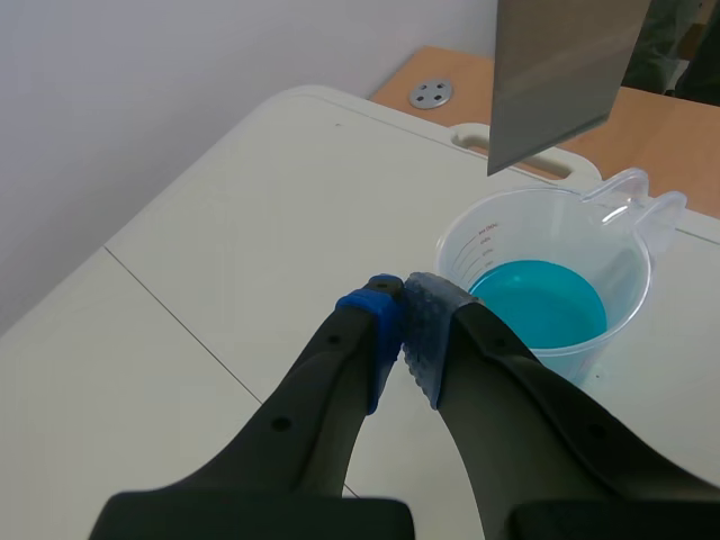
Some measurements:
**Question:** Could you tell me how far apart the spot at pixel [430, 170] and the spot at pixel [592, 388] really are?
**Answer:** 204 millimeters

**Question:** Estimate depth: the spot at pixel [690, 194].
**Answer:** 534 millimeters

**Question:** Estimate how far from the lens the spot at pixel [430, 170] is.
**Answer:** 362 millimeters

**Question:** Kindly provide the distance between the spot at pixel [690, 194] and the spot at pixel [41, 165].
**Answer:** 749 millimeters

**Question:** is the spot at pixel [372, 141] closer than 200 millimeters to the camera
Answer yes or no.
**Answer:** no

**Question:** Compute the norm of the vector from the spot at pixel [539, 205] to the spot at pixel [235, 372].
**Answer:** 222 millimeters

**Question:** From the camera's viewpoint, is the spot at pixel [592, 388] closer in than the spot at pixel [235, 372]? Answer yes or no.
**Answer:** yes

